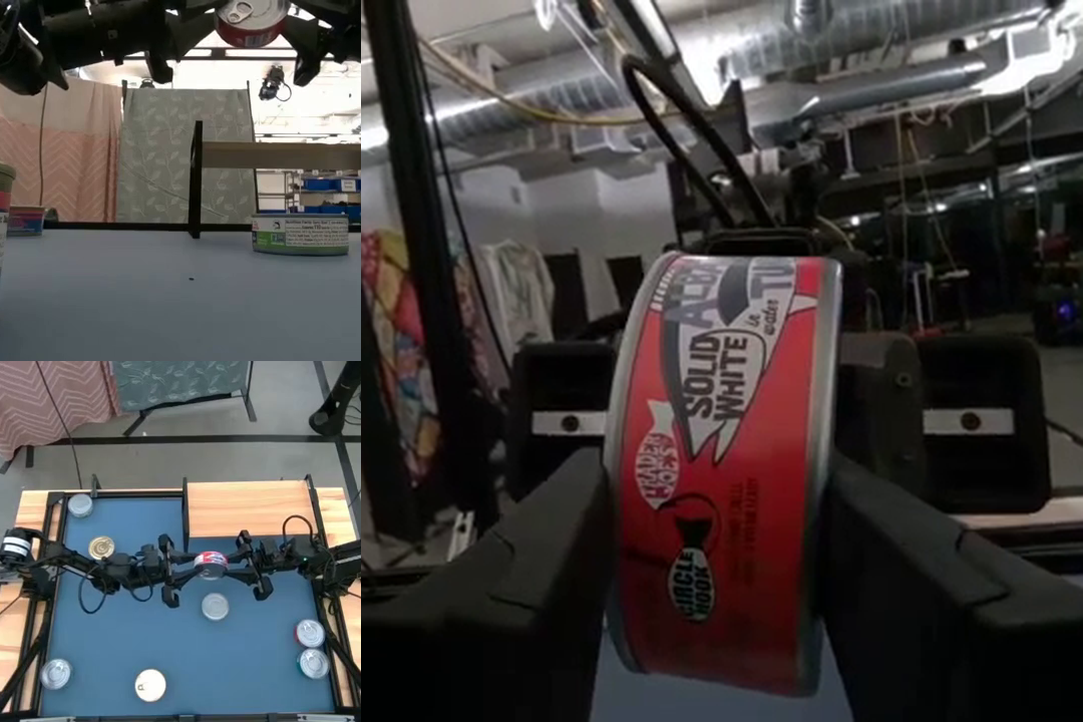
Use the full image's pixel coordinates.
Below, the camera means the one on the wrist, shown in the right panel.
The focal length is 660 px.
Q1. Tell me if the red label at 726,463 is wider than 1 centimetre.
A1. Yes.

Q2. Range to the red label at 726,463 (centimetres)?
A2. 9.2 centimetres.

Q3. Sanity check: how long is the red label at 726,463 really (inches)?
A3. 2.5 inches.

